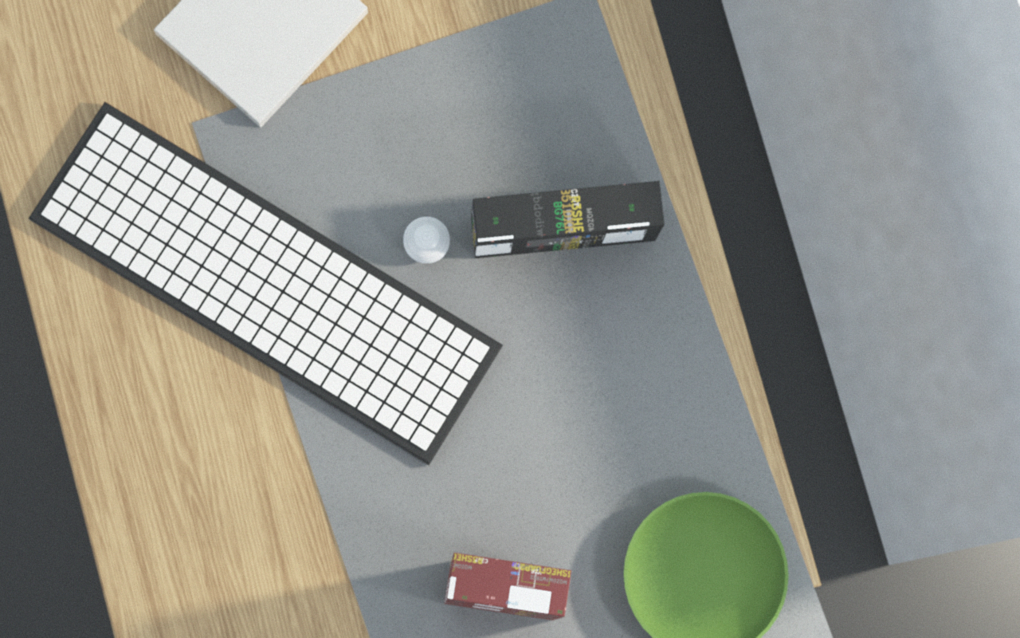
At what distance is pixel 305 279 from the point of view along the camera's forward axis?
2271 millimetres

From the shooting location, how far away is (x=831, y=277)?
302.5 centimetres

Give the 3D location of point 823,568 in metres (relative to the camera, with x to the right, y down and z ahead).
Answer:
(0.400, 0.317, 3.144)

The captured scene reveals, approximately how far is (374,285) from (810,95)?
31.42 inches

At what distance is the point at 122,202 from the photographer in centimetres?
227.4

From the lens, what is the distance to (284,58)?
2.295 meters

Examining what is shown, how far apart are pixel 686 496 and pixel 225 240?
483mm

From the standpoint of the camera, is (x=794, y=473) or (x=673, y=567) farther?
(x=794, y=473)

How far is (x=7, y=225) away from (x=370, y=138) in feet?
3.282

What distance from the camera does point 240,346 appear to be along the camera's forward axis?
226.3 centimetres

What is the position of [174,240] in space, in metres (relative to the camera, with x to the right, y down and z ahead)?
(-0.308, -0.072, 2.271)

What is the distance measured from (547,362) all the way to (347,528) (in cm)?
23.9

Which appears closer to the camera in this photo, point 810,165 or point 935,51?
point 935,51

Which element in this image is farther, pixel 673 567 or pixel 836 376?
pixel 836 376

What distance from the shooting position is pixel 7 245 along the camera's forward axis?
3.162 meters

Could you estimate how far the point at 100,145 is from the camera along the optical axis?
7.482 ft

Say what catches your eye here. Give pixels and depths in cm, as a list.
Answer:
- box [508, 587]: 208.0 cm

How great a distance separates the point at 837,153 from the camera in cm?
280.9
